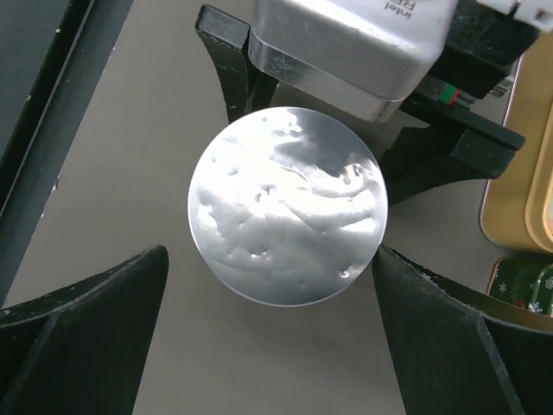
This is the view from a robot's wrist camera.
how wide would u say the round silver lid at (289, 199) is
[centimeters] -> ~8.3 centimeters.
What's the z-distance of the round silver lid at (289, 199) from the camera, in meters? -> ~0.140 meters.
